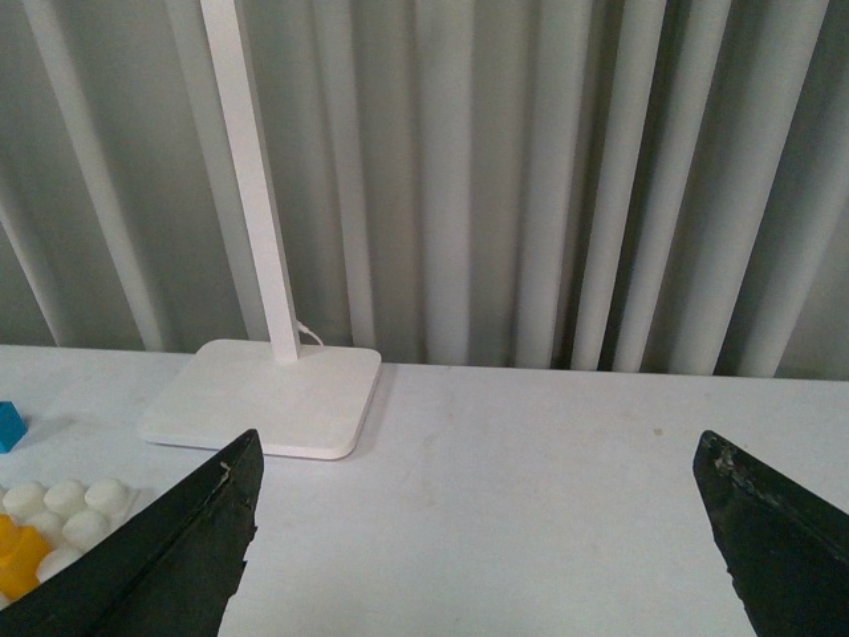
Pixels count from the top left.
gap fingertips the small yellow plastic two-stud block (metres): 0.391
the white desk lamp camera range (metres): 0.522
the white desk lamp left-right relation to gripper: left
